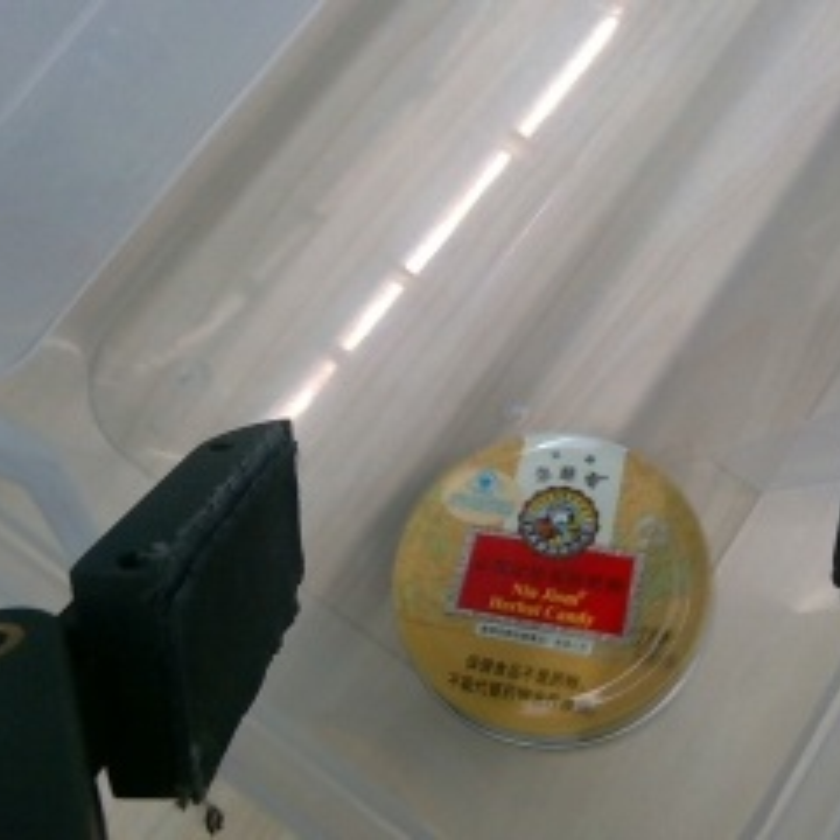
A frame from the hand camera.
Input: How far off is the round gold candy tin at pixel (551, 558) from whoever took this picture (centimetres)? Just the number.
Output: 17.9
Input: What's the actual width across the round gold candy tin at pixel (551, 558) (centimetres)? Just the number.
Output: 7.4
